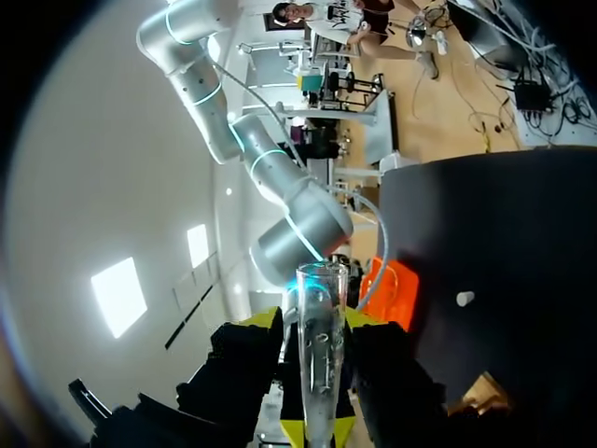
Q1. How far is the spot at (x=452, y=263) from me, looking through this camera, in m?
A1. ~0.28 m

Q2. How far away from the viewer does the spot at (x=402, y=245) sit, in m?
A2. ~0.47 m

Q3. Out of the spot at (x=344, y=133) and the spot at (x=465, y=318), which is closer in?
A3. the spot at (x=465, y=318)

Q4. please estimate depth for the stopper @ (x=463, y=298)
Answer in m.
A4. ~0.22 m

Q5. Estimate how far from the lens the spot at (x=231, y=287) is. Answer in m.
A5. ~4.09 m

Q6. The stopper @ (x=463, y=298) is how far from the spot at (x=344, y=133), in m?
A6. ~4.11 m

